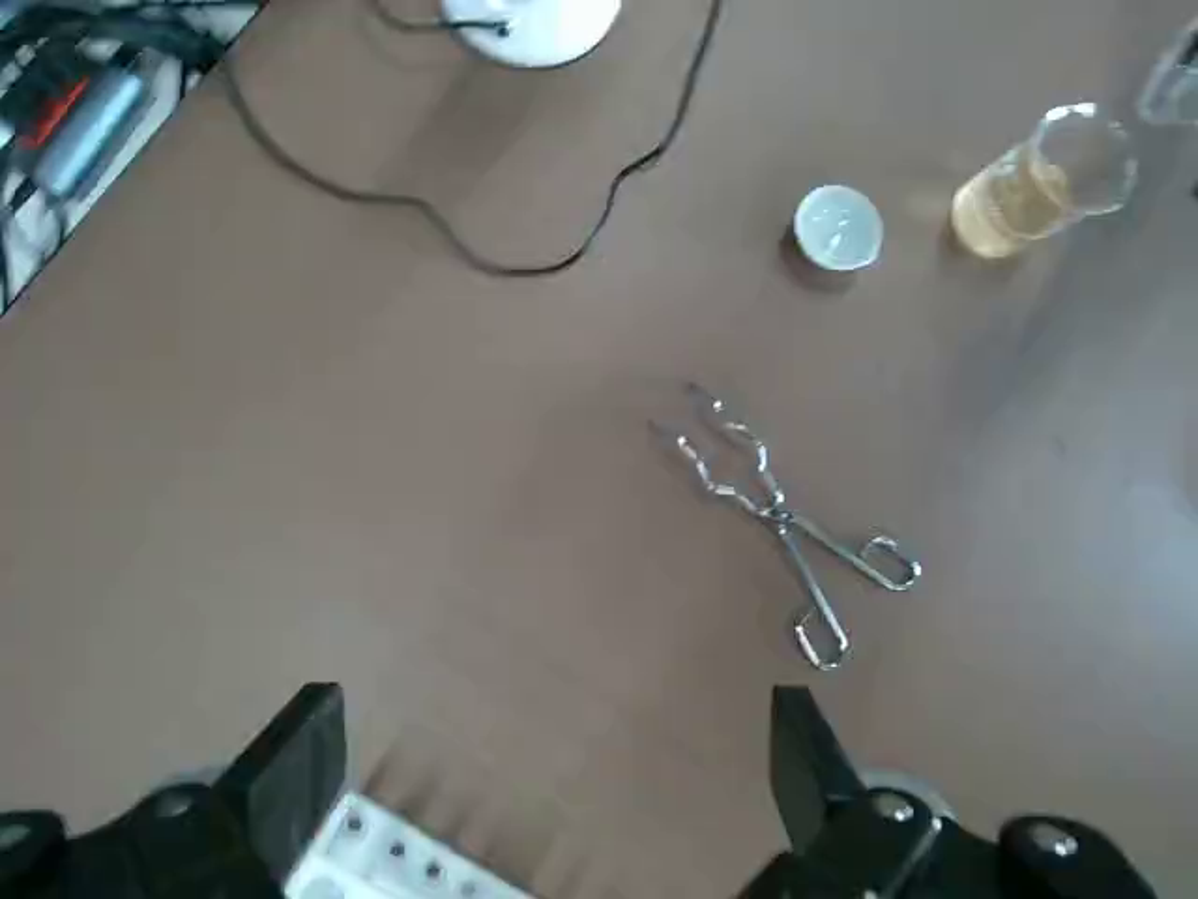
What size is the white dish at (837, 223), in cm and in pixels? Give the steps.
Actual span ≈ 6.6 cm
Opposite edges: (838, 186), (838, 270)
Span in the image = 270 - 186 = 84 px
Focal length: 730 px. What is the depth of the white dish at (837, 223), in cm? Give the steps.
Distance = focal length × actual span / span in the image = 730 × 6.6 / 84 = 57.4 cm
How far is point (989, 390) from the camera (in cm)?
57.5
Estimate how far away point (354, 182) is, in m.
0.517
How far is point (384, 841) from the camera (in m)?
0.478
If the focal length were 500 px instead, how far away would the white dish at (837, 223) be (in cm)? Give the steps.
Distance = focal length × actual span / span in the image = 500 × 6.6 / 84 = 39.3 cm
